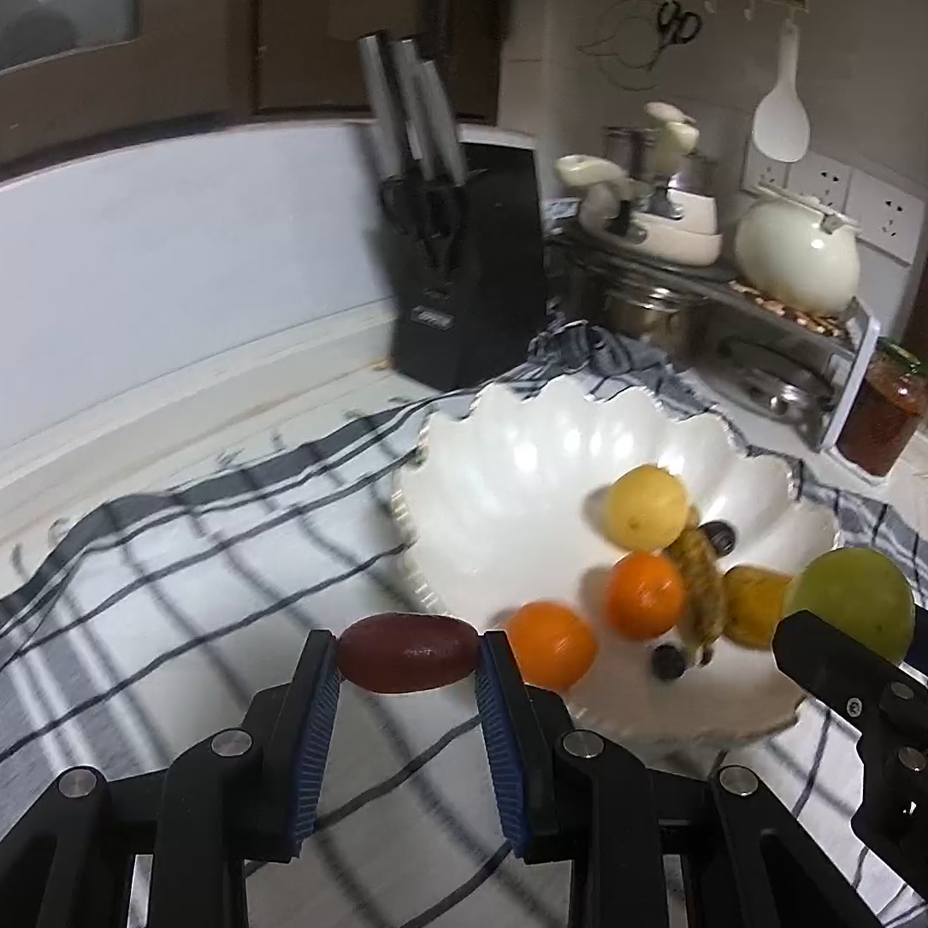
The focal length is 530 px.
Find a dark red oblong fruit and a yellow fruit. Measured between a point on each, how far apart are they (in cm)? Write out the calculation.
Dark red oblong fruit: at (391, 651), depth ≈ 11.4 cm
Yellow fruit: at (647, 505), depth ≈ 29.6 cm
Difference in the image plane ≈ 15.4 cm
Depth difference = 29.6 − 11.4 = 18.2 cm
Distance = √(difference in the image plane² + depth difference²) = √(15.4² + 18.2²) = 23.8 cm
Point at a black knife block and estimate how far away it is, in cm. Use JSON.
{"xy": [466, 327], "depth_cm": 44.0}
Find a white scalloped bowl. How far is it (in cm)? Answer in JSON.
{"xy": [505, 493], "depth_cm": 35.1}
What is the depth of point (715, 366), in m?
0.576
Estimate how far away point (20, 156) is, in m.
0.228
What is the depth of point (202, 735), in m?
0.233
